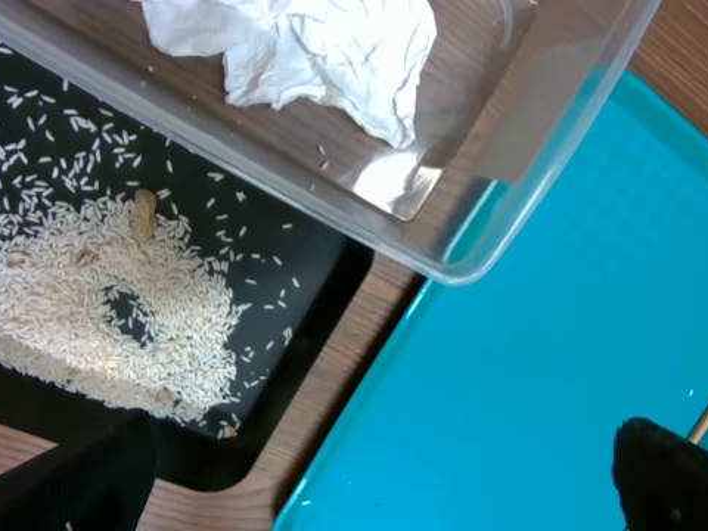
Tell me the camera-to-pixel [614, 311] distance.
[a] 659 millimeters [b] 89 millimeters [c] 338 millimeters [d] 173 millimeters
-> c
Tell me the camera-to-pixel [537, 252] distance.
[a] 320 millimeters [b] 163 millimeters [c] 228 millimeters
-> a
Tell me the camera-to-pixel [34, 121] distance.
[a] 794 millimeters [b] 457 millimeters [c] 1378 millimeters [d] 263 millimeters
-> d
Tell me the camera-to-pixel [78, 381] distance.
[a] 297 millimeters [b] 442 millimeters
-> a
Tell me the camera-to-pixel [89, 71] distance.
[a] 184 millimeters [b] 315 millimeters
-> a
